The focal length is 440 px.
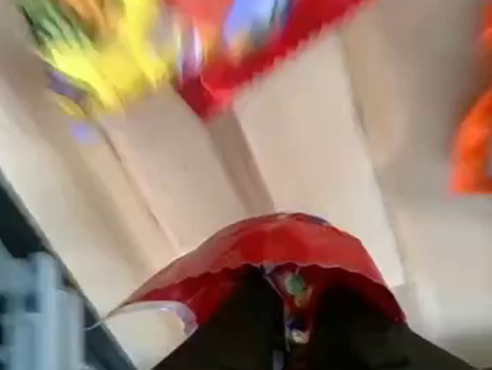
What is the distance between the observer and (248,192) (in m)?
0.16

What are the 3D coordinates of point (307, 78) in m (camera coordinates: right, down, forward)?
(0.019, -0.033, 0.140)

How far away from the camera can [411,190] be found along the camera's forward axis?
15.0cm

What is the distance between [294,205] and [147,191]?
5.6 centimetres

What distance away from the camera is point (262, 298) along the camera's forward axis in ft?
0.27

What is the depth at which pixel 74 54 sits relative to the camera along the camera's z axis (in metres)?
0.12

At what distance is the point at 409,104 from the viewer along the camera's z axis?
13.8 cm

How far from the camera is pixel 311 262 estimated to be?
83 millimetres

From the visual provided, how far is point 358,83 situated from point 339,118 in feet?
0.04

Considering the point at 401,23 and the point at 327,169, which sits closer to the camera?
the point at 401,23

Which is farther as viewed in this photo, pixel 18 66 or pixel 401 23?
pixel 18 66

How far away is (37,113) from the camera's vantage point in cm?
16.1

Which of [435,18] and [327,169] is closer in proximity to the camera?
[435,18]

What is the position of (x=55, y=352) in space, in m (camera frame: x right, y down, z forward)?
(-0.082, 0.072, 0.187)

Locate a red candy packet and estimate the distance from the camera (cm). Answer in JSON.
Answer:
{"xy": [268, 257], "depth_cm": 8.6}

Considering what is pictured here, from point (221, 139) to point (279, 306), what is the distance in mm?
79

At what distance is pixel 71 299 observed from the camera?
194 mm

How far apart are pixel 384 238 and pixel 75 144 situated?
11.9 cm
